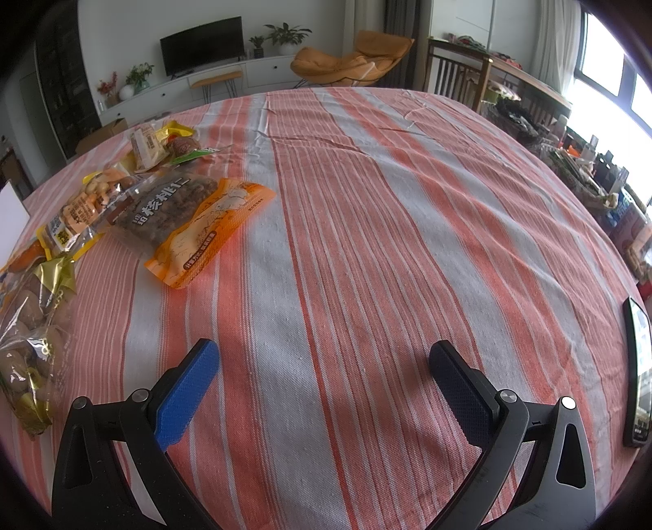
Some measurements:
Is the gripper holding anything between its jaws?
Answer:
No, nothing
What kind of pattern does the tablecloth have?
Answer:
Stripes
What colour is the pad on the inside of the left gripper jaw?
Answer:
The pad on the left jaw is blue.
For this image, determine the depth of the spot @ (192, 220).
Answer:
~164 mm
